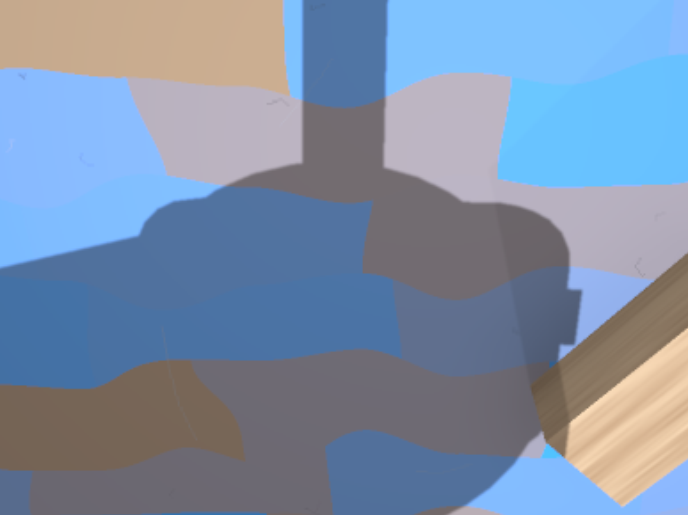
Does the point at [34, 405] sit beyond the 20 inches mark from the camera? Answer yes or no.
no
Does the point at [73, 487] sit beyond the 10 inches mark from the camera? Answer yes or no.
yes
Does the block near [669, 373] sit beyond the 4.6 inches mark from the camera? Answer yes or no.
yes
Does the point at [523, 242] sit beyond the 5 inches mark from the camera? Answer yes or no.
yes
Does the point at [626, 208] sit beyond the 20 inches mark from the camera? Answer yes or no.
no
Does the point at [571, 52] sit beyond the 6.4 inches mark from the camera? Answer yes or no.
yes
